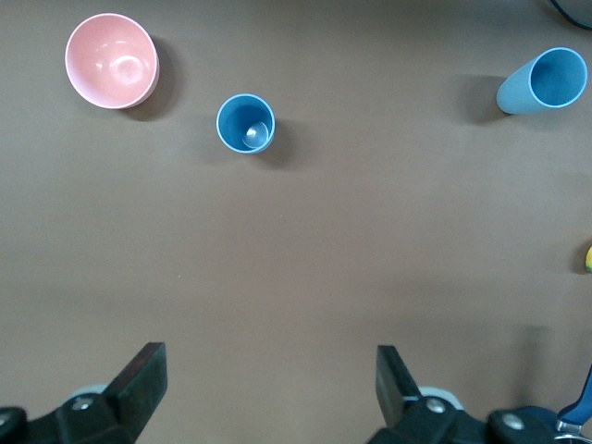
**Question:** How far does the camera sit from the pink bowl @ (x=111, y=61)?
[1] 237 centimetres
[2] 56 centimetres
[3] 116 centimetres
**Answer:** [2] 56 centimetres

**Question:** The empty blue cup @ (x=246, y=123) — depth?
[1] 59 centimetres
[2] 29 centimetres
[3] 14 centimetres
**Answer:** [1] 59 centimetres

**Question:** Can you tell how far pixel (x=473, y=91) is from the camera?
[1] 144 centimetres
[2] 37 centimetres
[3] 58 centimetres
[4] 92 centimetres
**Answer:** [3] 58 centimetres

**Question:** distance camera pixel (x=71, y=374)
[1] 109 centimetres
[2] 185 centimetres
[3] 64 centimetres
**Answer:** [3] 64 centimetres

